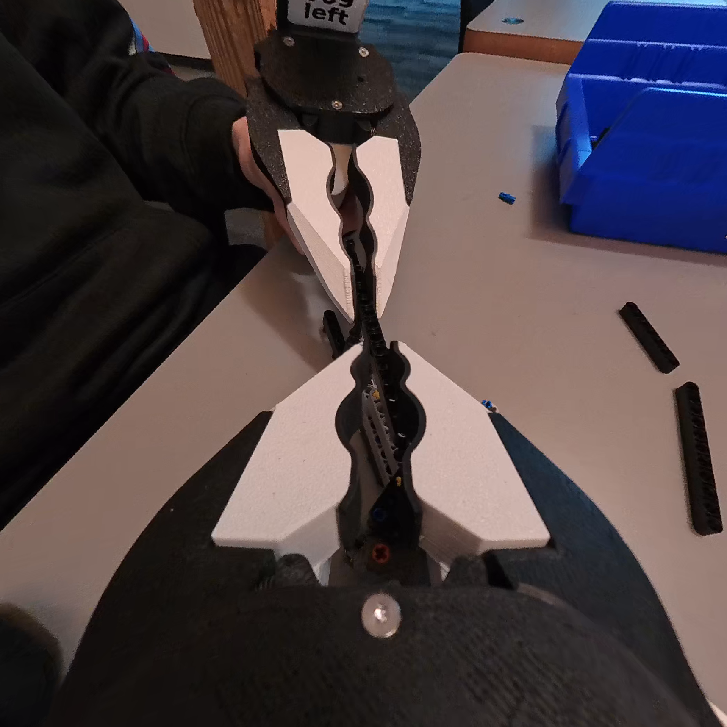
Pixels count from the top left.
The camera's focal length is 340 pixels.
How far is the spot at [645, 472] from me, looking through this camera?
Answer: 0.171 m
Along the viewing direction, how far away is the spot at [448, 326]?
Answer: 0.236 m
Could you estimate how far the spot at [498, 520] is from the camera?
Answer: 0.064 m
